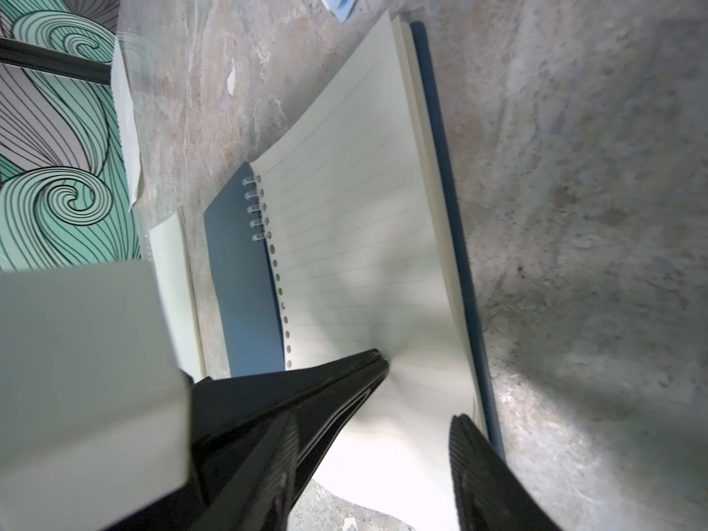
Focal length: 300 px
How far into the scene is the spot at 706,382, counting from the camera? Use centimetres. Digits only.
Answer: 7.1
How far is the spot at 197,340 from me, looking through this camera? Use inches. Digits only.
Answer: 14.7
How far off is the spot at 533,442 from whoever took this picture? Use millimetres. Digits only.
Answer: 103
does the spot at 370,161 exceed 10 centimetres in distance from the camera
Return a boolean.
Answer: True
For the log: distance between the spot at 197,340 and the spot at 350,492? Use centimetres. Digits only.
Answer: 27.0
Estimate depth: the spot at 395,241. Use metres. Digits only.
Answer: 0.136
